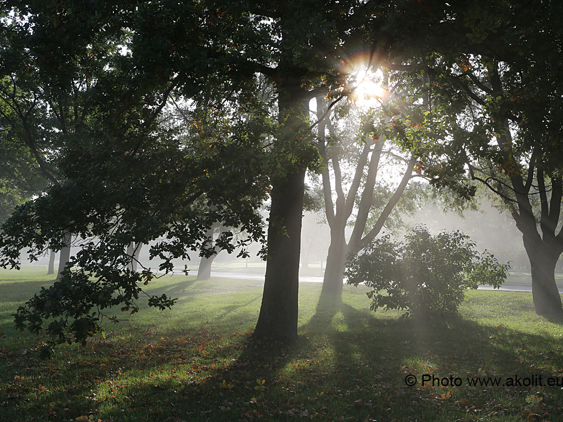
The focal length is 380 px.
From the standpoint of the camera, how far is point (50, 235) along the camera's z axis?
21.4 feet

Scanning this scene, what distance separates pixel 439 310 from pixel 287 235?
6462 millimetres

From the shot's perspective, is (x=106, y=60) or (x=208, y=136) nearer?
(x=208, y=136)

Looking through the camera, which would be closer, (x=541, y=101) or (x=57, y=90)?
(x=541, y=101)

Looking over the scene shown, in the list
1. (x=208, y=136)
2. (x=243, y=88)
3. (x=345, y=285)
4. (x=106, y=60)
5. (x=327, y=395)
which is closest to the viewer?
(x=327, y=395)

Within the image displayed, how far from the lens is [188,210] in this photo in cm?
724

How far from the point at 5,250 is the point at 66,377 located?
246 centimetres

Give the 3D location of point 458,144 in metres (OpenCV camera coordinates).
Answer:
(3.38, -1.27, 7.25)

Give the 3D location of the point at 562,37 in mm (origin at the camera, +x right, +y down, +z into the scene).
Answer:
(4790, -2957, 6433)

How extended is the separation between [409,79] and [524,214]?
25.9 feet

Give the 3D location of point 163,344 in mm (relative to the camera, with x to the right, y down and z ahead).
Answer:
(-2850, 3232, 9397)

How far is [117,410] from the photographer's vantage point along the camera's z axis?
534 cm

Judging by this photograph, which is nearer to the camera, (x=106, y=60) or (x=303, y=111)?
(x=303, y=111)

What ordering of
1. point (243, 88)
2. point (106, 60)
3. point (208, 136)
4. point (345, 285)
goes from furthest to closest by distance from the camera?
point (345, 285) > point (106, 60) > point (208, 136) > point (243, 88)

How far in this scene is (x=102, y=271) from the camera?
611cm

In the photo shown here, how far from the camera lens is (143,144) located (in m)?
8.20

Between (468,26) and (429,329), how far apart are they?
27.8 ft

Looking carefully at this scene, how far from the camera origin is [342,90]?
7.79m

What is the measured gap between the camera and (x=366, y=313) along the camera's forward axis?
1468cm

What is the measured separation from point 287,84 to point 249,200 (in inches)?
119

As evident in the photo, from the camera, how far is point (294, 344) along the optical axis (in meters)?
9.17

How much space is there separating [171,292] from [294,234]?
1534 centimetres

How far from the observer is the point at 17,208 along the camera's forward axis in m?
7.23
